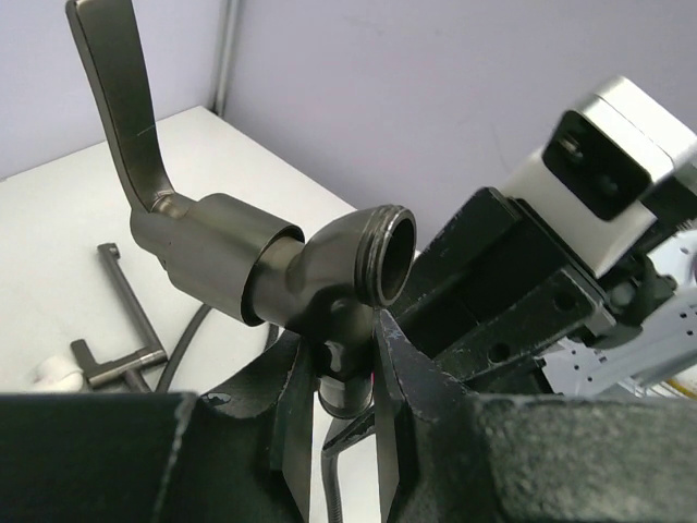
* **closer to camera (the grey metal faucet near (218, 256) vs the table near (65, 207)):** The grey metal faucet.
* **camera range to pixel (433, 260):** 189 mm.
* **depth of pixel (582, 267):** 181 mm.
